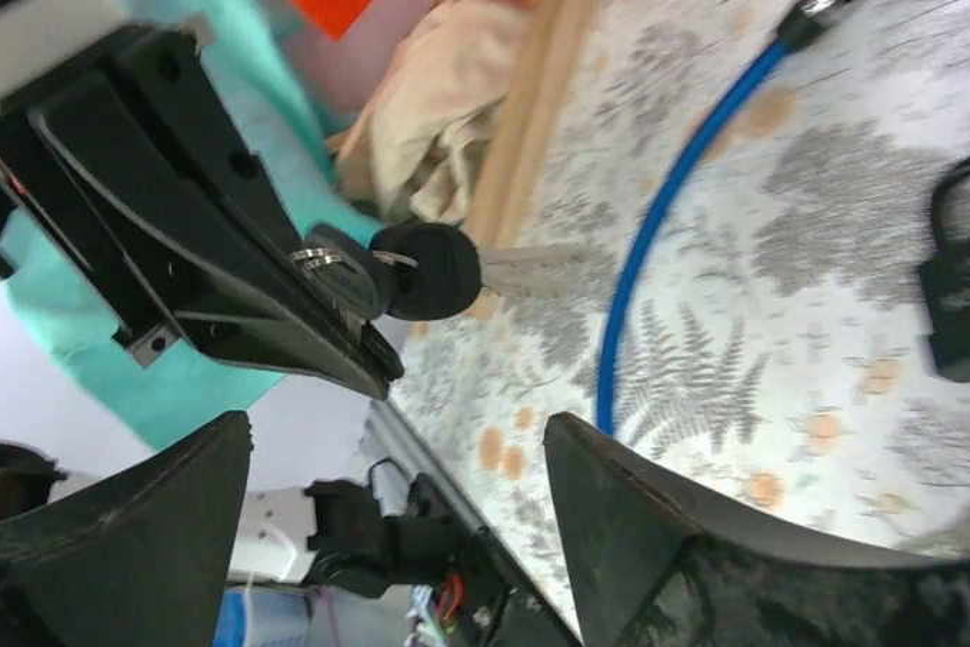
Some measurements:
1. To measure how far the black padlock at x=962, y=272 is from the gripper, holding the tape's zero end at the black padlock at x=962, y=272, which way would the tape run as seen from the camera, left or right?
Left.
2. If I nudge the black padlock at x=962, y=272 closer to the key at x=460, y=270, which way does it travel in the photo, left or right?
Left.
